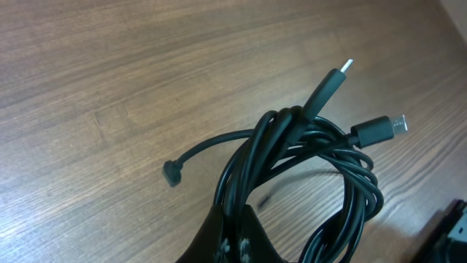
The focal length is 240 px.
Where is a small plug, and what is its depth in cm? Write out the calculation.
Position in the image: (172, 168)
Opposite edges: (172, 161), (172, 186)
Size in pixels = 186 - 161 = 25 px
Actual size ≈ 3.3 cm
Distance from the camera = focal length · actual size / size in pixels = 240 · 3.3 / 25 = 31.7 cm
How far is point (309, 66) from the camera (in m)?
0.45
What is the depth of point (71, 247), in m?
0.26
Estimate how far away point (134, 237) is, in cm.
28.6
